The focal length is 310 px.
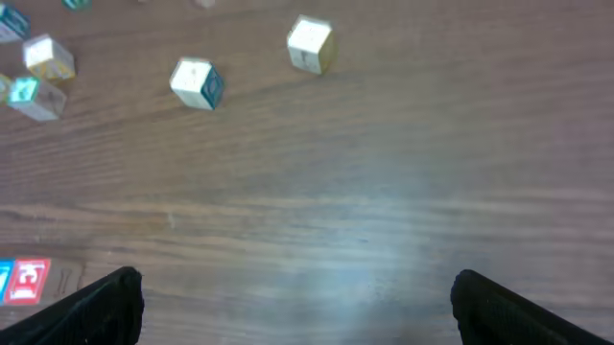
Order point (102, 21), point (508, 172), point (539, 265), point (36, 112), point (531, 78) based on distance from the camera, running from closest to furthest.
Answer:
point (539, 265) → point (508, 172) → point (531, 78) → point (36, 112) → point (102, 21)

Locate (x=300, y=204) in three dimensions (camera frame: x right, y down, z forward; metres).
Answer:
(-0.003, 0.026, 0.241)

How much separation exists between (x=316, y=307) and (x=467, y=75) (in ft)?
0.726

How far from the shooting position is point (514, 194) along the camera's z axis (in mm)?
217

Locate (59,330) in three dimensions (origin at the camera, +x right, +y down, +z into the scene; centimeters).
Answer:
(-5.0, 3.3, 6.4)

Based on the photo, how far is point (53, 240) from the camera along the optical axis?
0.268 meters

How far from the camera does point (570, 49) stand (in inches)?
9.92

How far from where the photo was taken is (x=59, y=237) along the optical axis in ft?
0.880

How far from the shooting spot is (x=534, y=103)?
0.240 metres

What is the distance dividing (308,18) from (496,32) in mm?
174

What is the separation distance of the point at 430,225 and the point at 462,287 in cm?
13.6

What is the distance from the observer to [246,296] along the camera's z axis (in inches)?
8.74

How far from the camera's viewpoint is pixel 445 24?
283 millimetres

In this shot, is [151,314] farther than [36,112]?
No

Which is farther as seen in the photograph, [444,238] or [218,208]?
[218,208]

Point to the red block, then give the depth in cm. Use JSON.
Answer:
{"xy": [30, 280], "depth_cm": 22.3}

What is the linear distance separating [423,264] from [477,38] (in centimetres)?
20.3

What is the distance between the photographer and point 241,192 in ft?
0.835
